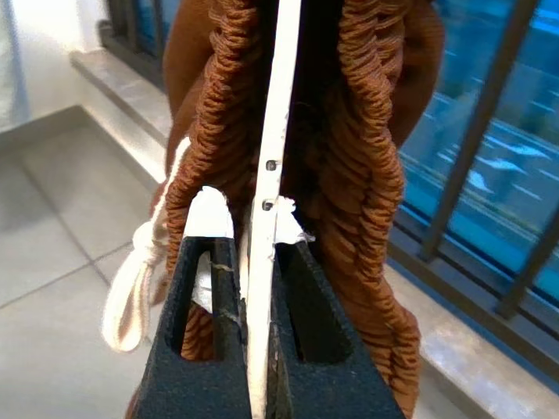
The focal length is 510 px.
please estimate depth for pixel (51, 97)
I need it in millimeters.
About 1506 millimeters.
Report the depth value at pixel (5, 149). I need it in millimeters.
About 1494 millimeters.
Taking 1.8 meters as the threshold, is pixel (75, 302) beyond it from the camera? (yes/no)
No.
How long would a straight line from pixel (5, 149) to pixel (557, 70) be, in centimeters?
About 147.3 centimeters.
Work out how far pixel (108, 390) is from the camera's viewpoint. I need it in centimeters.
About 95.1 centimeters.
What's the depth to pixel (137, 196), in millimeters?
About 1377 millimeters.
